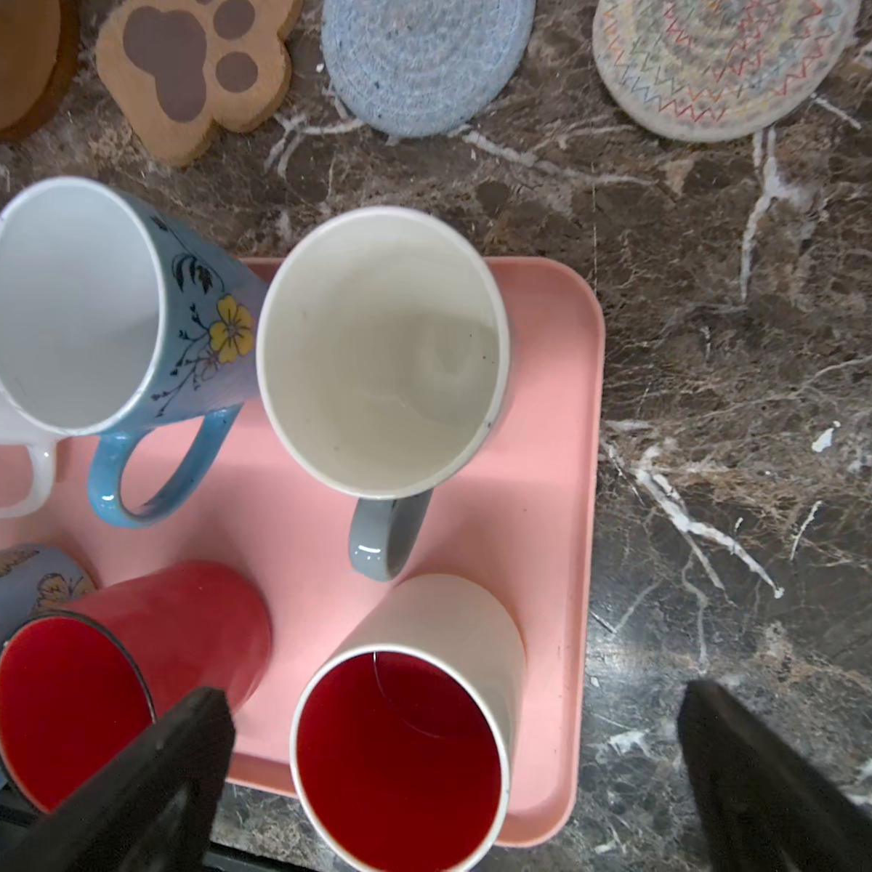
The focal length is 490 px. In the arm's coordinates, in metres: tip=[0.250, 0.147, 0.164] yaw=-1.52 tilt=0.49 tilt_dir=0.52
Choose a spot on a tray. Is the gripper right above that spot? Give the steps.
Tray: pixel (508, 531)
Going straight down, the gripper lands at: (522, 529)
Error right in the image ≈ -0.007 m
Error up in the image ≈ -0.002 m
Image right, in the arm's axes = (cos(yaw), sin(yaw)) = (cos(-1.52), sin(-1.52)) = (0.051, -0.999)
Image up, in the arm's axes = (-sin(yaw), cos(yaw)) = (0.999, 0.051)
Move = error right · image right + error up · image up = -0.007 · (0.051, -0.999) + (-0.002) · (0.999, 0.051) = (-0.002, 0.007) m
Goal = tip + move = (0.250, 0.147) + (-0.002, 0.007) = (0.248, 0.154) m
Length of the move = √((-0.002)² + 0.007²) = 0.007 m
Lined up (within 0.02 m)? 0.007 < 0.02, so yes
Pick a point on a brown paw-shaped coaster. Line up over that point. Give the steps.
Brown paw-shaped coaster: pixel (192, 62)
Going straight down, the gripper lands at: (522, 529)
Error right in the image ≈ -0.177 m
Error up in the image ≈ 0.230 m
Image right, in the arm's axes = (cos(yaw), sin(yaw)) = (cos(-1.52), sin(-1.52)) = (0.051, -0.999)
Image up, in the arm's axes = (-sin(yaw), cos(yaw)) = (0.999, 0.051)
Move = error right · image right + error up · image up = -0.177 · (0.051, -0.999) + 0.230 · (0.999, 0.051) = (0.221, 0.189) m
Goal = tip + move = (0.250, 0.147) + (0.221, 0.189) = (0.471, 0.336) m
Length of the move = √(0.221² + 0.189²) = 0.291 m
Lined up already (within 0.02 m)? 0.291 ≥ 0.02, so no
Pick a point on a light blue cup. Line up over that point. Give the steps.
Light blue cup: pixel (115, 307)
Going straight down, the gripper lands at: (522, 529)
Error right in the image ≈ -0.173 m
Error up in the image ≈ 0.097 m
Image right, in the arm's axes = (cos(yaw), sin(yaw)) = (cos(-1.52), sin(-1.52)) = (0.051, -0.999)
Image up, in the arm's axes = (-sin(yaw), cos(yaw)) = (0.999, 0.051)
Move = error right · image right + error up · image up = -0.173 · (0.051, -0.999) + 0.097 · (0.999, 0.051) = (0.088, 0.178) m
Goal = tip + move = (0.250, 0.147) + (0.088, 0.178) = (0.338, 0.325) m
Length of the move = √(0.088² + 0.178²) = 0.199 m
Lined up already (within 0.02 m)? 0.199 ≥ 0.02, so no
